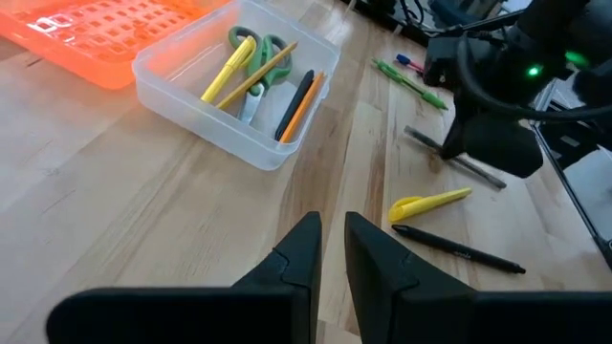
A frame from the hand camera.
Which way does the orange tray @ [88, 33] travel if it's shoved outward, away from the photo's middle, right or left?
A: right
B: left
Answer:
B
Moving the orange tray @ [88, 33] which way, right or left, would make it less off-centre in the picture?
A: right
B: left
Answer:
A
Starting from the centre of the picture, which direction leads away from the black pen @ [422, 237], right or left?
A: left
B: right
Answer:
A
Suppose the image is a map with north at the bottom. Is the black pen @ [422, 237] north of the yellow marker @ [241, 57]?
A: no
B: yes
Answer:
B
If the photo were flipped horizontally, which side would the black pen @ [422, 237] be on, left or right?
A: right
B: left
Answer:
B
Turning the photo 90 degrees so its left edge becomes the bottom, would the green-handled scissors @ [271, 41] be below or above the gripper?
A: below
B: above
Answer:
A
